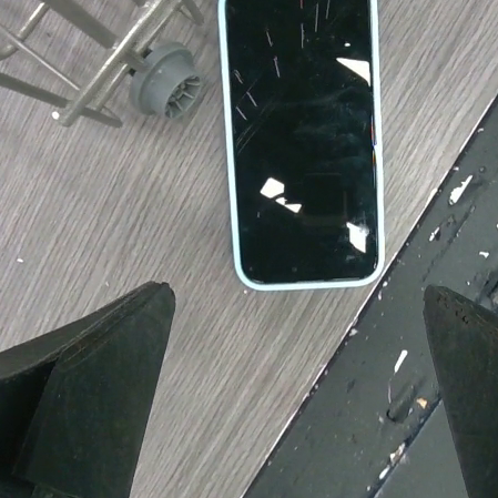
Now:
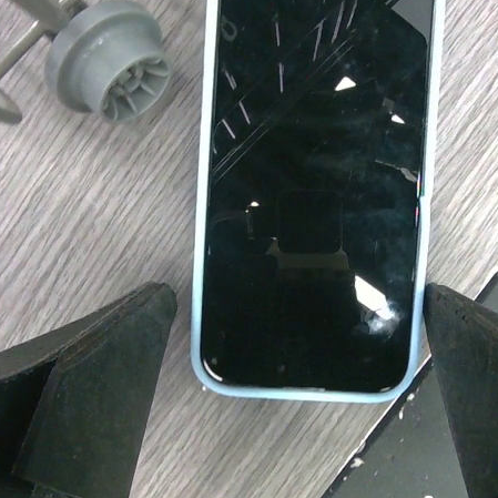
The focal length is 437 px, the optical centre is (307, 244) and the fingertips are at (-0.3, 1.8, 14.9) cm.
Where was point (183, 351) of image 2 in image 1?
[229, 267]
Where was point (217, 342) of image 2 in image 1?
[251, 255]
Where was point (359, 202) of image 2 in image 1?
[334, 153]
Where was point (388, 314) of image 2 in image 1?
[361, 226]
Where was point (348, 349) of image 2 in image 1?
[337, 252]
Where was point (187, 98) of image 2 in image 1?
[212, 96]
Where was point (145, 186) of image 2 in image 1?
[191, 160]
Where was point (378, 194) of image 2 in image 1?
[346, 146]
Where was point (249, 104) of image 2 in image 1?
[254, 95]
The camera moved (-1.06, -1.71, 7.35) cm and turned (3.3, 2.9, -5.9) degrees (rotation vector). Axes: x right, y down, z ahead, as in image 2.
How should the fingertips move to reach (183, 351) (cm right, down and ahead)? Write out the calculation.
Same point in image 1: (229, 267)
Lens distortion: small
With the camera's turn undone = (229, 267) rotated by (-3.3, -2.9, 5.9) degrees = (202, 283)
Parallax in y = 283 − 351 = -68 px
Pixels from centre = 283 − 244 = 39 px
Depth = (focal length × move down − pixels from centre × move ahead) ÷ parallax = (437 × (-1.71) − 39 × 7.35) ÷ (-68) = (-747.27 − 286.65) ÷ (-68) = -1033.92 ÷ (-68) = 15.2 cm
Right of the camera = (x − centre x) × depth ÷ focal length = (183 − 307) × 15.2 ÷ 437 = -4.3 cm
Down from the camera = (y − centre y) × depth ÷ focal length = (351 − 244) × 15.2 ÷ 437 = 3.7 cm
Offset = (right, down, depth) − fingertips = (-4.3, 3.7, 15.2) − (-0.3, 1.8, 14.9) = (-4.0, 1.9, 0.3) cm
Between the fingers? maybe
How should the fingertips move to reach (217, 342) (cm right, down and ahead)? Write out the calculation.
Same point in image 1: (251, 255)
Lens distortion: small
With the camera's turn undone = (251, 255) rotated by (-3.3, -2.9, 5.9) degrees = (226, 273)
Parallax in y = 273 − 342 = -69 px
Pixels from centre = 273 − 244 = 29 px
Depth = (focal length × move down − pixels from centre × move ahead) ÷ parallax = (437 × (-1.71) − 29 × 7.35) ÷ (-69) = (-747.27 − 213.15) ÷ (-69) = -960.42 ÷ (-69) = 13.9 cm
Right of the camera = (x − centre x) × depth ÷ focal length = (217 − 307) × 13.9 ÷ 437 = -2.9 cm
Down from the camera = (y − centre y) × depth ÷ focal length = (342 − 244) × 13.9 ÷ 437 = 3.1 cm
Offset = (right, down, depth) − fingertips = (-2.9, 3.1, 13.9) − (-0.3, 1.8, 14.9) = (-2.6, 1.3, -1.0) cm
Between the fingers? maybe
